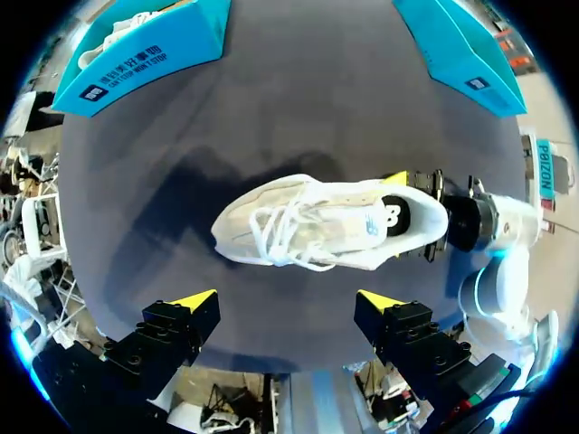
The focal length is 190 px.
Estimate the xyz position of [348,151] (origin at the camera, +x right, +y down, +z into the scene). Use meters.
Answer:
(0.088, -0.102, 0.258)

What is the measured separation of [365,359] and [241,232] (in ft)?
1.38

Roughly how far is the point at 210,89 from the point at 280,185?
0.20 metres

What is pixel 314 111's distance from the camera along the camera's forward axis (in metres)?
0.24

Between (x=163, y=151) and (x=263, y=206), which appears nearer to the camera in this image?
(x=263, y=206)

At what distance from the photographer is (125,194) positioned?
10.03 inches

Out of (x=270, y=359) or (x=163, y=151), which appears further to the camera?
(x=270, y=359)

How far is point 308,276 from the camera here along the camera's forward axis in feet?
0.96

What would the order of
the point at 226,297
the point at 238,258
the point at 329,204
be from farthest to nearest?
the point at 226,297 → the point at 238,258 → the point at 329,204

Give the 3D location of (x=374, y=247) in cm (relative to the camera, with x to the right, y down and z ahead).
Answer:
(9.4, 2.9, 19.5)

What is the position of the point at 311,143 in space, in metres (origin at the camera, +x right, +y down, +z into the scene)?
(0.033, -0.110, 0.254)

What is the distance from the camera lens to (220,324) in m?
0.31

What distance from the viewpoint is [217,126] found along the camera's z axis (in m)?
0.24

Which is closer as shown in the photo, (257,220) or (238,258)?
(257,220)

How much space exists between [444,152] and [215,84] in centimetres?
42.4

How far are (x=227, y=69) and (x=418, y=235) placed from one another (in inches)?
14.47

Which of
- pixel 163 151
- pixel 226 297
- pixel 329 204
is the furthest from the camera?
pixel 226 297

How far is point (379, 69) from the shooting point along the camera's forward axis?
0.747 feet

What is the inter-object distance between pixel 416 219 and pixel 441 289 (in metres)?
0.26

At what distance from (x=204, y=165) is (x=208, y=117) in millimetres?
75

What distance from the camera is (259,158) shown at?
25.6 cm

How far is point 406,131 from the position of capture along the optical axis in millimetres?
252

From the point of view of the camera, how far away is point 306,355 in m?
0.33
